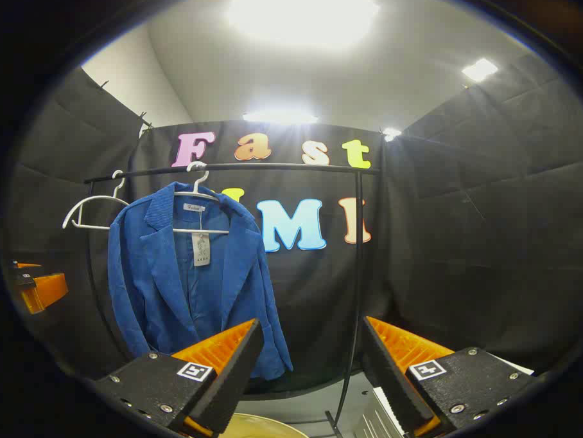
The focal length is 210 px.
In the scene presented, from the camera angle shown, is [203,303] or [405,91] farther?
[405,91]

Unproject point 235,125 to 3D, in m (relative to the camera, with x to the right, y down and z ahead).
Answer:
(-0.386, -0.704, 1.205)

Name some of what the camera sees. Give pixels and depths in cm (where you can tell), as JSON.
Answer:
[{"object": "hanger", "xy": [195, 190]}, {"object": "tag", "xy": [200, 247], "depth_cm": 45.6}]

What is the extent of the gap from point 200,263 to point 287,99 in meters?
2.654

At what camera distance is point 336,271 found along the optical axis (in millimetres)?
1011

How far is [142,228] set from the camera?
0.345m

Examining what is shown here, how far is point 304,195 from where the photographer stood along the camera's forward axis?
109.7 cm

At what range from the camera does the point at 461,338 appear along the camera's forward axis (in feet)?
1.582

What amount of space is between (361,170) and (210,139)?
1.064m

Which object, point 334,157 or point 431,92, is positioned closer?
point 334,157

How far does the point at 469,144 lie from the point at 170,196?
1024 mm

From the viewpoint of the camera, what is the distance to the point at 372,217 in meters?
1.104

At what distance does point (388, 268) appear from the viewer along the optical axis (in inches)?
40.80

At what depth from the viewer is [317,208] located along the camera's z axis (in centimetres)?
107.6

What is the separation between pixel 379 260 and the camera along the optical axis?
1.060m

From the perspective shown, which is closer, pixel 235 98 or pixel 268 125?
pixel 268 125

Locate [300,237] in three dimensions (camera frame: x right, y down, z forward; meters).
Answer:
(0.043, 0.102, 1.030)

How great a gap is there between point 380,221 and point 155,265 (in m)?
1.098
